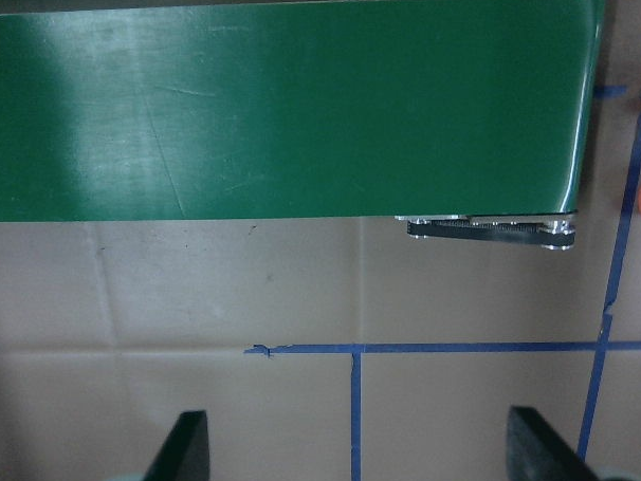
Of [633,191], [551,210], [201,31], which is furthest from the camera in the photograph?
[633,191]

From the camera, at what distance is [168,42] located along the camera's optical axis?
0.331m

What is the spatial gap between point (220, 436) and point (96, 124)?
1.156 feet

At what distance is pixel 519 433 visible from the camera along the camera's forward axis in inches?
5.35

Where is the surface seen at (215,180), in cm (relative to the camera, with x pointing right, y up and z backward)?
(-7.8, 4.5, -36.1)

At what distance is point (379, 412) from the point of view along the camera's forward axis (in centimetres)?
51.6

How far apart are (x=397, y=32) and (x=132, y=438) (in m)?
0.489

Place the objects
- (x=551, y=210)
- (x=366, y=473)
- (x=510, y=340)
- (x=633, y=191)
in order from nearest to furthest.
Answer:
1. (x=551, y=210)
2. (x=633, y=191)
3. (x=510, y=340)
4. (x=366, y=473)

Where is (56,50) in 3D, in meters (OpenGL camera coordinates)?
(-0.181, 0.131, -0.335)

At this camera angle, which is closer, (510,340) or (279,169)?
(279,169)

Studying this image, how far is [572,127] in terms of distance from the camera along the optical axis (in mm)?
341

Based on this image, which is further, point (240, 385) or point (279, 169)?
point (240, 385)

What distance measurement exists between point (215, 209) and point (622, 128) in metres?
0.346

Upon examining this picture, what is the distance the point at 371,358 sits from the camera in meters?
0.495

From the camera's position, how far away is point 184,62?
33.5cm

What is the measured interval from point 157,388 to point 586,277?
44.3 cm

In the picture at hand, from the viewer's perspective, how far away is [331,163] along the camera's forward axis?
35.4 centimetres

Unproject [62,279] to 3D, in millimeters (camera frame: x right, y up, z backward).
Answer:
(-251, -38, -476)

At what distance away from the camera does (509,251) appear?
45.2 centimetres

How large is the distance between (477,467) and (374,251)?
281mm

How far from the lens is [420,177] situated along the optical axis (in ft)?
1.167

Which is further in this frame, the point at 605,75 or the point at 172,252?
the point at 172,252

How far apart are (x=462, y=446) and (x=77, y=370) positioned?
0.417 metres
